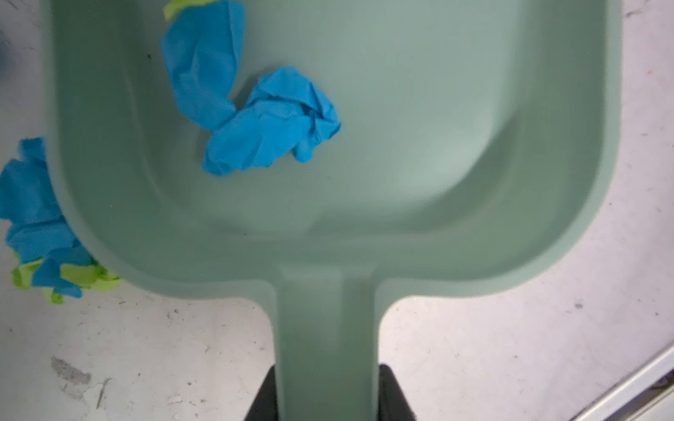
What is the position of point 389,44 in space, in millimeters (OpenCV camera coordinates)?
(17, -49, 99)

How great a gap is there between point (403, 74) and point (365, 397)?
8.7cm

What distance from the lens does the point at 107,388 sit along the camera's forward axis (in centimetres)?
14.3

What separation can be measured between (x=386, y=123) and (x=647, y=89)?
0.280ft

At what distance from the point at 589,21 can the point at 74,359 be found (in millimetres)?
218

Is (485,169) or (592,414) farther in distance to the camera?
(592,414)

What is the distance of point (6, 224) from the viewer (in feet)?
0.396

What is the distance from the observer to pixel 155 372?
0.457ft

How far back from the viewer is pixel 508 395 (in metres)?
0.139

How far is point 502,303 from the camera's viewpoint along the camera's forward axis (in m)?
0.126

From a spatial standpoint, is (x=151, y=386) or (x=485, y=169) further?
(x=151, y=386)

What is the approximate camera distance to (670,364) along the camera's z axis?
134 millimetres

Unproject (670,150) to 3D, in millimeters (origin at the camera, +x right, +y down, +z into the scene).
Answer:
(114, -19, 109)

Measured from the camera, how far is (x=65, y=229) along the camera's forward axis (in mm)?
102

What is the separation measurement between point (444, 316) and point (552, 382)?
0.057 metres

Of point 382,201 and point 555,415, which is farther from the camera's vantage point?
point 555,415

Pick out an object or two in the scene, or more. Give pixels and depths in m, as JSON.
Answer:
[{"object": "pale green dustpan", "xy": [425, 125], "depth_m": 0.103}]

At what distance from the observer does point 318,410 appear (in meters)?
0.074
